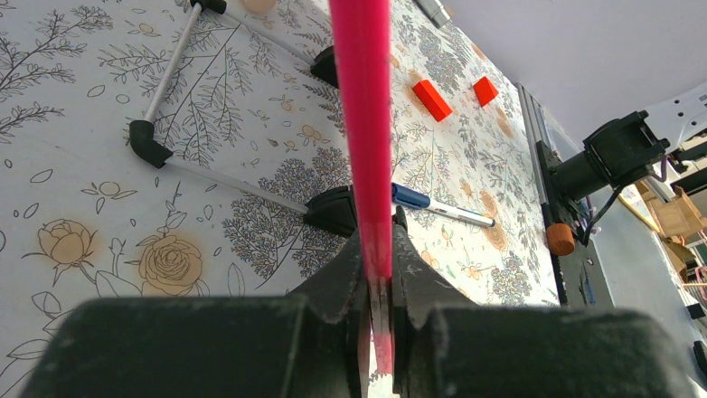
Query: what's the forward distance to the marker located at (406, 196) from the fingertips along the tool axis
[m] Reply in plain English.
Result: Only counting the approach direction, the marker located at (406, 196) is forward of the fingertip plane by 0.111 m.
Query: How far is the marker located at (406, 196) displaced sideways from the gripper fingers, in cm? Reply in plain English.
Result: The left/right displacement of the marker located at (406, 196) relative to the tool tip is 1.9 cm to the right.
